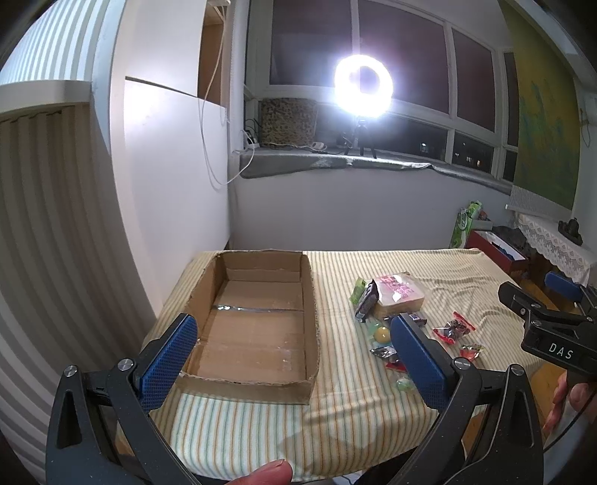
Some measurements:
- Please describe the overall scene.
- A table covered with a striped cloth stands in a room, holding an open cardboard box on the left and a group of small items, some in shiny wrappers, on the right. Black gripper arms with blue pads extend into the foreground, and part of a person's hand is visible. Behind the table, a lit ring light stands in front of dark windows, with white cabinets to the left.
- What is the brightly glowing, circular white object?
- A ring light.
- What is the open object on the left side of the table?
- An empty cardboard box.
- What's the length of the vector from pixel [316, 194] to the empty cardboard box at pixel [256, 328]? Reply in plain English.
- They're about 0.672 m apart.
